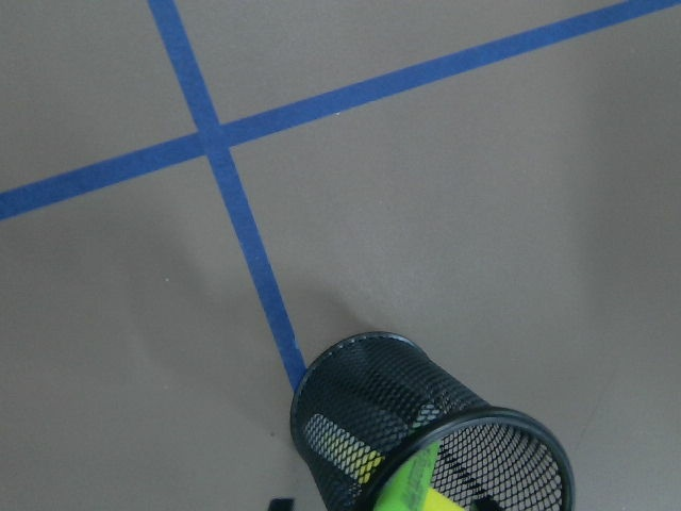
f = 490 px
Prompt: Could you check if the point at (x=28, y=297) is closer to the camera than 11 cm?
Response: no

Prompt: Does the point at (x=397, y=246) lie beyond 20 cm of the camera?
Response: yes

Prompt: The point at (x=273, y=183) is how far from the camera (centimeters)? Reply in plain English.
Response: The range from the camera to the point at (x=273, y=183) is 22.5 cm.

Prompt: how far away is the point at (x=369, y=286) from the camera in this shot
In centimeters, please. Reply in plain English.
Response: Measured from the camera, the point at (x=369, y=286) is 24.8 cm away.

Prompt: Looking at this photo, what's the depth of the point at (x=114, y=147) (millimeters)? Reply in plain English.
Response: The camera is separated from the point at (x=114, y=147) by 202 mm.

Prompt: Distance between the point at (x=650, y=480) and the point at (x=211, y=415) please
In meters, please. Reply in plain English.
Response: The point at (x=650, y=480) and the point at (x=211, y=415) are 0.306 m apart.

